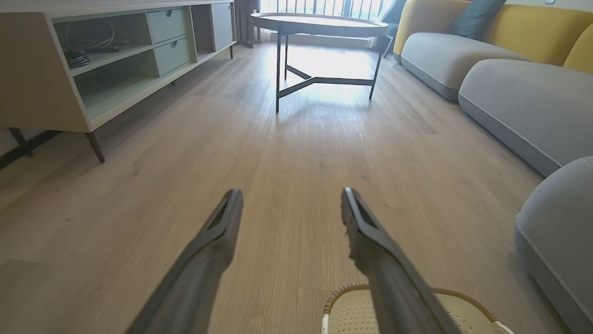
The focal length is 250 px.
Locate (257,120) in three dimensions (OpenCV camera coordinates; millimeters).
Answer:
(-213, -253, 1343)

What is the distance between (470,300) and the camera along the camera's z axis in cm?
42.3

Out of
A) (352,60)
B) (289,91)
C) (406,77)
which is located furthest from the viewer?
(352,60)

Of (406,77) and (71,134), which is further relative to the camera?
(406,77)

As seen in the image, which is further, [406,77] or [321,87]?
[406,77]

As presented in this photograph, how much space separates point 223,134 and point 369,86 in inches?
48.62

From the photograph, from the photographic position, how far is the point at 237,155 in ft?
3.50

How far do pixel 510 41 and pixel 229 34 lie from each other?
225.1 cm

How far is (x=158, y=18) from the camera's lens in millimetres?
1236

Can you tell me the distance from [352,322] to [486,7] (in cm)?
262.2

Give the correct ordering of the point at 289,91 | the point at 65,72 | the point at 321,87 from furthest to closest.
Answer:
1. the point at 321,87
2. the point at 289,91
3. the point at 65,72

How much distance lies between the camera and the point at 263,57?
2568 millimetres

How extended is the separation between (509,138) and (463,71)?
2.123ft

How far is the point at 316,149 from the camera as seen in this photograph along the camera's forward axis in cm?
113.0

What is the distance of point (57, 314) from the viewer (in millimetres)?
524

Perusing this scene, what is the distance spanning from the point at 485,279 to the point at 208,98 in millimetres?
1592

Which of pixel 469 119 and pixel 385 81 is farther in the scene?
pixel 385 81

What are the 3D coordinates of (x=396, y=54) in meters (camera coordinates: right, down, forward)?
(1.078, -1.220, 2.641)

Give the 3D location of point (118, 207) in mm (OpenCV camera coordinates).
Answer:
(-575, 132, 795)

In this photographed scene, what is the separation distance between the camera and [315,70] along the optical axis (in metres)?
2.19

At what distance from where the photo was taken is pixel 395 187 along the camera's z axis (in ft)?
3.05

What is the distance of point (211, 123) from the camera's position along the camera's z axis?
1.29 meters

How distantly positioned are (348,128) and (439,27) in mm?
1905
